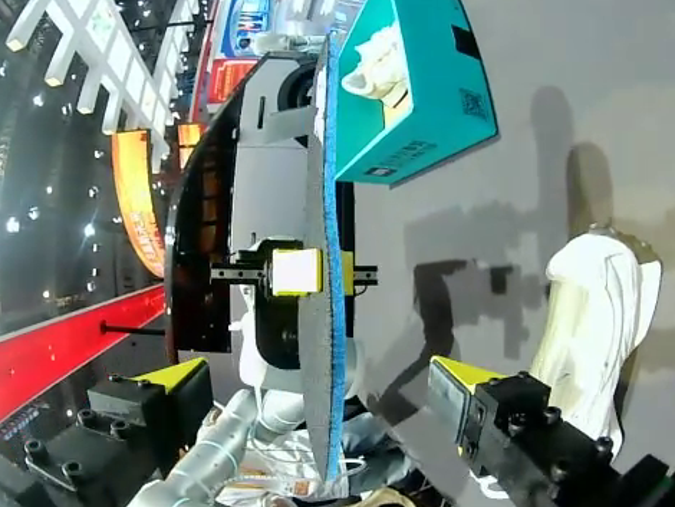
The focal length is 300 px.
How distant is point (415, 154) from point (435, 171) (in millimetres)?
73

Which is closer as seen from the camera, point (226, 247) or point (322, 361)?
point (322, 361)

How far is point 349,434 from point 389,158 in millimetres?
1169

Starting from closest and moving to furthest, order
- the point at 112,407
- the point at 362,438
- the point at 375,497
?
the point at 112,407
the point at 362,438
the point at 375,497

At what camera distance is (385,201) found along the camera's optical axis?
0.736m

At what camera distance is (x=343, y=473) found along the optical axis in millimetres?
1045

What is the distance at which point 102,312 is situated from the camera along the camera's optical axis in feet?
17.233

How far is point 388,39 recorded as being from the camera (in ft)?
1.455

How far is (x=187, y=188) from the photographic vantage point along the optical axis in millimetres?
2365

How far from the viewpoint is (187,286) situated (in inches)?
96.33

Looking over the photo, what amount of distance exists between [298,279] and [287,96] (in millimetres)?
2866

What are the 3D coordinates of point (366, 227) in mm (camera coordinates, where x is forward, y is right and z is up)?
(868, 84, 74)

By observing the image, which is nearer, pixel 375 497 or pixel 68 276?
pixel 375 497

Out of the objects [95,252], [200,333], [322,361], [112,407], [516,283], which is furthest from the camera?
[95,252]

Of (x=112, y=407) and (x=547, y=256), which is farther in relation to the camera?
(x=547, y=256)

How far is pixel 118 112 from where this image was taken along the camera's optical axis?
16.827 ft

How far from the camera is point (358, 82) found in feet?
1.931

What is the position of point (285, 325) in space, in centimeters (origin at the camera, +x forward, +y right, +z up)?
(24.8, -4.4, -6.0)

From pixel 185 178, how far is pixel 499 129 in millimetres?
2556

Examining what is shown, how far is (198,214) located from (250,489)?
2.159m

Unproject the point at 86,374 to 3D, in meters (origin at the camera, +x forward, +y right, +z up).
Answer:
(4.536, -5.375, -2.638)

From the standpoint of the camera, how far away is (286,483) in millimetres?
997

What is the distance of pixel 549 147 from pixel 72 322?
22.991ft
